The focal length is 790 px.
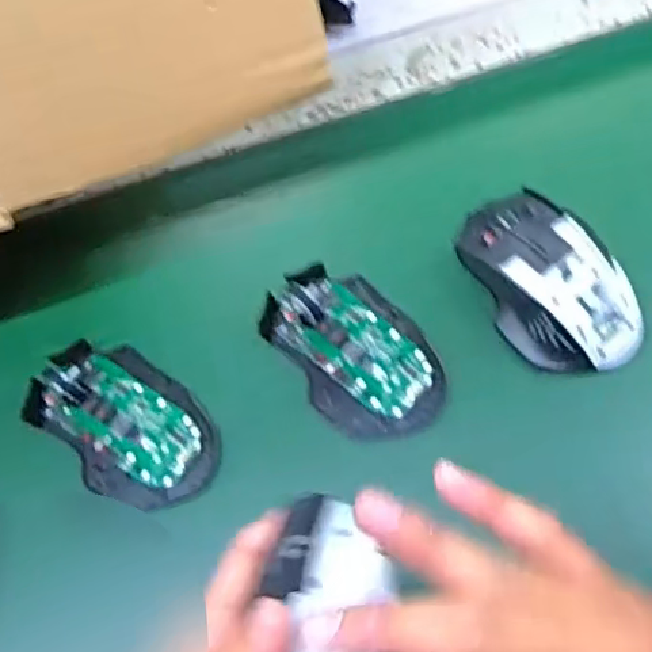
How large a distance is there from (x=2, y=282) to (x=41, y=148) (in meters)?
0.606

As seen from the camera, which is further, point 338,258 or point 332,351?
point 338,258

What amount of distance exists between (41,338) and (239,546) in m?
0.226

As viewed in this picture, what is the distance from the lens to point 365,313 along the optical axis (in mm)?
459

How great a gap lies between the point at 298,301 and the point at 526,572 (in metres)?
0.240

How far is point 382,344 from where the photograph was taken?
0.451 metres

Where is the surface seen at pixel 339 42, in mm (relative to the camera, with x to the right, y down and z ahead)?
(9, -190, 536)

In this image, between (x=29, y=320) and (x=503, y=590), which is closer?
(x=503, y=590)

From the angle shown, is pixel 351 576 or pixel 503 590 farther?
pixel 351 576

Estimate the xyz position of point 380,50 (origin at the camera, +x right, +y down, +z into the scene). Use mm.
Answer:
(37, -185, 535)

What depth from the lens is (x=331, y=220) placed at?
567 millimetres

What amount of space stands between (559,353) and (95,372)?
266mm

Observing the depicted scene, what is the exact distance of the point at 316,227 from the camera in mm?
564

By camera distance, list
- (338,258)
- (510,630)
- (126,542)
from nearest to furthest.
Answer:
(510,630), (126,542), (338,258)

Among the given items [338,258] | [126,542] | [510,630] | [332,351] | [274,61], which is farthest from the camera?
[338,258]

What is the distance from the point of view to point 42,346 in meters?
0.477

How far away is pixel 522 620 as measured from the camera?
22.6 cm

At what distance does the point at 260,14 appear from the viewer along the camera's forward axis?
0.379 m

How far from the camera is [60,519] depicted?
47.5 centimetres

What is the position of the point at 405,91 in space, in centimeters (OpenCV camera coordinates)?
(5.3, -15.6, 52.8)

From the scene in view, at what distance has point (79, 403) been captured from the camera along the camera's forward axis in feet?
1.487

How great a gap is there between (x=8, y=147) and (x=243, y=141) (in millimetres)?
195

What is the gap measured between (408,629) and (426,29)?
1.402ft
